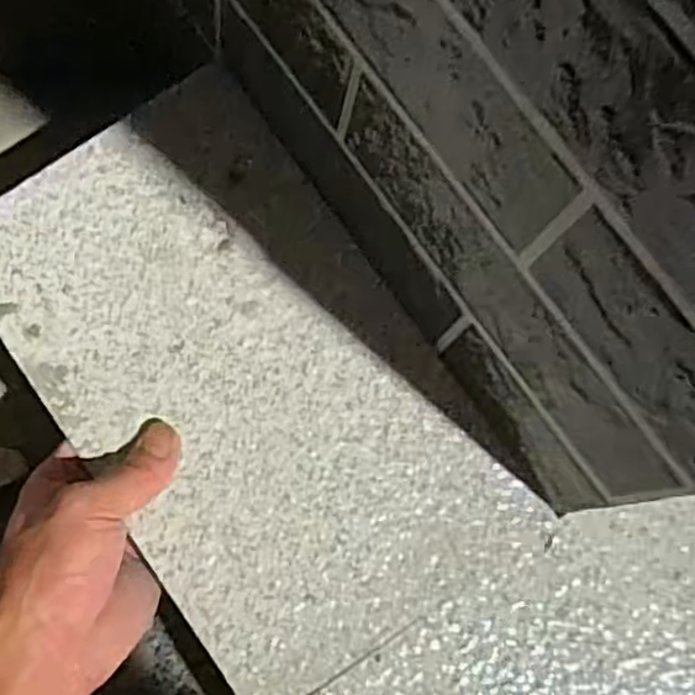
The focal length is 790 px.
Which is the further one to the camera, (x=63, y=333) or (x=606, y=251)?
(x=63, y=333)

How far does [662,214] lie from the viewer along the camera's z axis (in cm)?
22.8

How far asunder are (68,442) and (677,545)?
30.6 cm

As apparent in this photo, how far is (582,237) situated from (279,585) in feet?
0.706

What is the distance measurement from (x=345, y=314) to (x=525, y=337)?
11.6 cm

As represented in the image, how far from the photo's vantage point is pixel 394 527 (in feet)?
1.282

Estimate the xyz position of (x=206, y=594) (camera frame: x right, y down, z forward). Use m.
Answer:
(-0.068, 0.121, 0.370)

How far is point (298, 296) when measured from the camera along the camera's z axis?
0.412 metres

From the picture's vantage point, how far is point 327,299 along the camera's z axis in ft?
1.369

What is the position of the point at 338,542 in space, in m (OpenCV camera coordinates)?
(-0.004, 0.097, 0.385)

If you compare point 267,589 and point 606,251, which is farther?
point 267,589

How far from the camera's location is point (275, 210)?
1.376 feet

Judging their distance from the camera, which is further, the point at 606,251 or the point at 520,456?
the point at 520,456

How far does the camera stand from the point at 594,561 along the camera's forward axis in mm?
401

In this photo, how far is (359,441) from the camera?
1.308ft

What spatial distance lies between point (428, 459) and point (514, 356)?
0.273 feet

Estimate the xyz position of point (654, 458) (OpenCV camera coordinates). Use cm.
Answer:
(10.8, 4.1, 29.9)

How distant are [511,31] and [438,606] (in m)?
0.259

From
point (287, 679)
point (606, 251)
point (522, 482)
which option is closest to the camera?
point (606, 251)

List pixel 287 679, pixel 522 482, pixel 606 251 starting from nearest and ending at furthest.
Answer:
1. pixel 606 251
2. pixel 287 679
3. pixel 522 482

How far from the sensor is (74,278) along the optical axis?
398 millimetres

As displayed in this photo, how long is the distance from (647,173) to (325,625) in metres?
0.250

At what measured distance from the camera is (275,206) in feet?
1.377
